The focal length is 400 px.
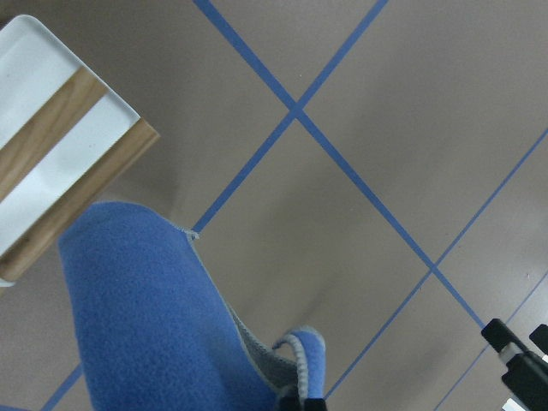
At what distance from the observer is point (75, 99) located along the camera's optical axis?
7.19 inches

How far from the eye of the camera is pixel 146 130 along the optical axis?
0.759ft

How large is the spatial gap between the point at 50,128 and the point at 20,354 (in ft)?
0.888

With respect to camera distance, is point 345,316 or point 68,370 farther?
point 345,316

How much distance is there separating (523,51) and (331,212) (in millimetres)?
347

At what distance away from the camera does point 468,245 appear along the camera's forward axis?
2.191 ft

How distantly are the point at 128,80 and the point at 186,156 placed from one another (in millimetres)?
80

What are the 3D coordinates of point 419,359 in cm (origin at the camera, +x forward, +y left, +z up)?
(74.6, -27.1, -28.4)

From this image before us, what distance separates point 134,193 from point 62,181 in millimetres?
56

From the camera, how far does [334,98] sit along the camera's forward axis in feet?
1.353

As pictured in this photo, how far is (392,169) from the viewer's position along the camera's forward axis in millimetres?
500

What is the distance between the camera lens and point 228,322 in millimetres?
227

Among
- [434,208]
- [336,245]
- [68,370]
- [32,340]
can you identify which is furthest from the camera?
[434,208]

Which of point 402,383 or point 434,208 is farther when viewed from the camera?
point 402,383

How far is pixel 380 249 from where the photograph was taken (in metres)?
0.553

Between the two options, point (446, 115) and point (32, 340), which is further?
point (446, 115)

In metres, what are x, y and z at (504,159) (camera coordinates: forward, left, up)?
(0.615, -0.356, 0.075)

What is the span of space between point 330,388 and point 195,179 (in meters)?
0.435

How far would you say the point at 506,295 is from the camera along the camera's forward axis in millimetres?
834

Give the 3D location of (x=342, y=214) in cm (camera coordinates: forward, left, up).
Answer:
(48.6, -8.3, -0.8)

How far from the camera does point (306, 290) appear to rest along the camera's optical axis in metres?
0.512

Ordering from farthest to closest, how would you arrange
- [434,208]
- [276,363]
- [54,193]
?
1. [434,208]
2. [54,193]
3. [276,363]

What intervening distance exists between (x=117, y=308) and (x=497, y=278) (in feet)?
2.536
